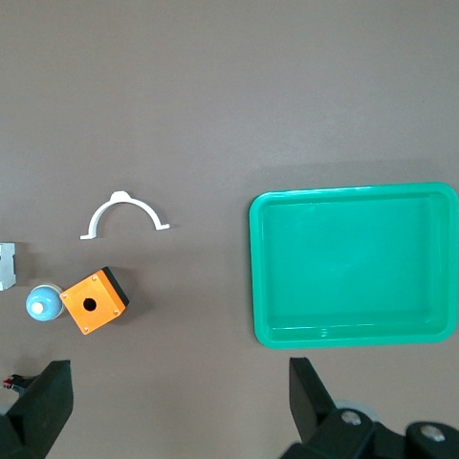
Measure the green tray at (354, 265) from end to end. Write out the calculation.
Real size ~ 33.1 cm
Edges: (251, 270), (457, 261)
Size in the image = sqrt((457 - 251)**2 + (270 - 261)**2) = 206 px
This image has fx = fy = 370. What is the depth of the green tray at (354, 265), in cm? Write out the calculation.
Depth = focal length * real size / size in the image = 370 * 33.1 / 206 = 59.5 cm
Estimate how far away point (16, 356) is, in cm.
67.1
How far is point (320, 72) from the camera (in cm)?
59.5
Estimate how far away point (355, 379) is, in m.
0.648
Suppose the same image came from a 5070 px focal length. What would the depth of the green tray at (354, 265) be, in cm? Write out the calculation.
Depth = focal length * real size / size in the image = 5070 * 33.1 / 206 = 814.6 cm
